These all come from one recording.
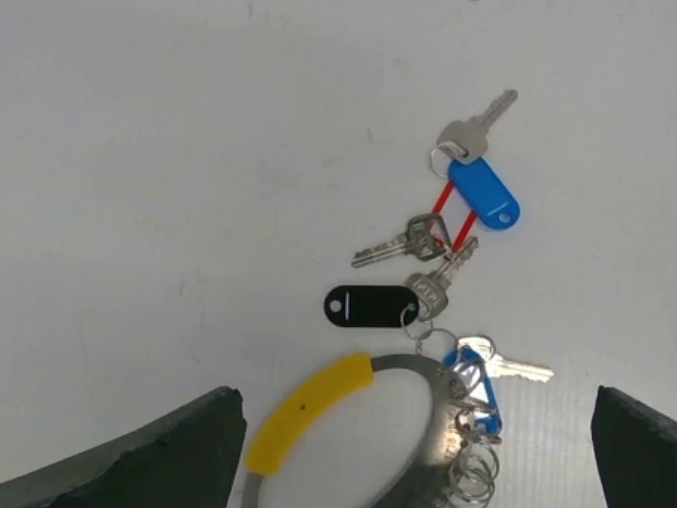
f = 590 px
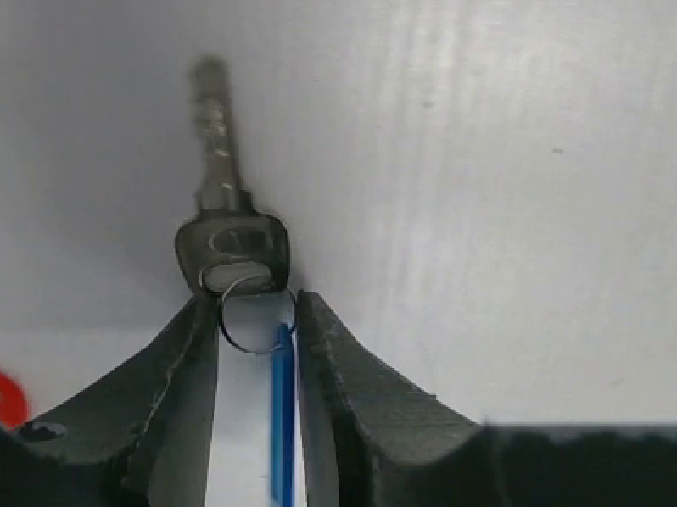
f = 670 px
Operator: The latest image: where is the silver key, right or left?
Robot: left
